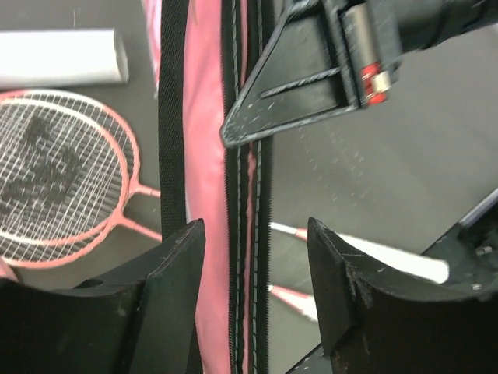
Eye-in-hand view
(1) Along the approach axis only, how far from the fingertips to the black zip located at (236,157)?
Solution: Close to 5.3 cm.
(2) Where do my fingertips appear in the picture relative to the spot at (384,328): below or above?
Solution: The fingertips appear above the spot at (384,328) in the picture.
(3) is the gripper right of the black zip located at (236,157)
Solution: yes
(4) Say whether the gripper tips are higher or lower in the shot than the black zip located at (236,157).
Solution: The gripper tips are lower in the shot.
